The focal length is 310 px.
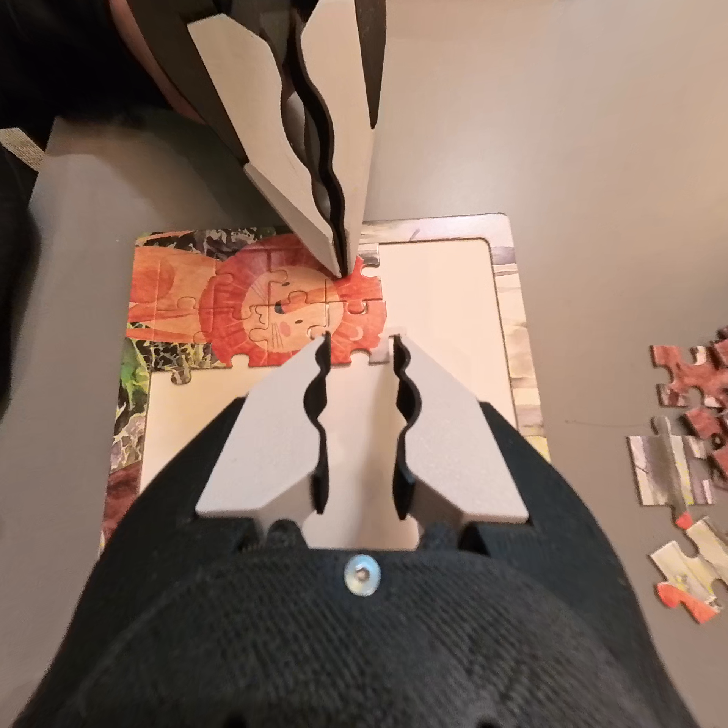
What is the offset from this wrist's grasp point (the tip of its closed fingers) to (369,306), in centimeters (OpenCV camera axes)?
(0.3, -1.7, 1.5)

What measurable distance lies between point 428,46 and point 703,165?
0.609 ft

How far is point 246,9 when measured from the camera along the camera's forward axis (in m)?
0.111

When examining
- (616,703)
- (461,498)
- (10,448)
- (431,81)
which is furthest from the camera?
(431,81)

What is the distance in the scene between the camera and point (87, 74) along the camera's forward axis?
0.180 m

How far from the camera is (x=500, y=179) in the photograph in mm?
182

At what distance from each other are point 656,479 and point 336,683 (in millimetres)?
177

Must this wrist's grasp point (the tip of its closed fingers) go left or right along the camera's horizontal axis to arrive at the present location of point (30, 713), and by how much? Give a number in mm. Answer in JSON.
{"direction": "left", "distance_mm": 43}

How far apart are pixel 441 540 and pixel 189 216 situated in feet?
0.689

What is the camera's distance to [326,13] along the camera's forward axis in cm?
11.3

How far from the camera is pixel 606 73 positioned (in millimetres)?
196

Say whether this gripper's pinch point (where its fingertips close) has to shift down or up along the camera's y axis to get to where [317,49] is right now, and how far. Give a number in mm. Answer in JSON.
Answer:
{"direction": "up", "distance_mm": 105}

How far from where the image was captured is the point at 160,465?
5.99 inches

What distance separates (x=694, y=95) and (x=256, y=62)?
0.264m

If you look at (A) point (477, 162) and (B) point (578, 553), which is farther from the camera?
(A) point (477, 162)

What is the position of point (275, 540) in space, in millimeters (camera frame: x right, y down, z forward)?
(-17, 33, 58)

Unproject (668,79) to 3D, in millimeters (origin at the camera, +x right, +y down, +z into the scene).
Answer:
(193, -181, 194)

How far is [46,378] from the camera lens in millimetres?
163

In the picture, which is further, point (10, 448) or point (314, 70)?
point (10, 448)

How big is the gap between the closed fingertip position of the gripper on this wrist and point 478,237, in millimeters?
90

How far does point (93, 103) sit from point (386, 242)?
0.215 meters

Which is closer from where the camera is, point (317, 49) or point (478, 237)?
point (317, 49)

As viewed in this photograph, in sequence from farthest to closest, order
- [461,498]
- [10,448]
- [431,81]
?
1. [431,81]
2. [10,448]
3. [461,498]

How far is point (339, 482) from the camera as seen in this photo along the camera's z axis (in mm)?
148

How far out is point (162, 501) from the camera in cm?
6.4

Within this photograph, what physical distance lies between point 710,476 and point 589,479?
0.185 ft

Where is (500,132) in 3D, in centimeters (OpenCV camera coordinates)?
(8.5, -14.4, 18.9)
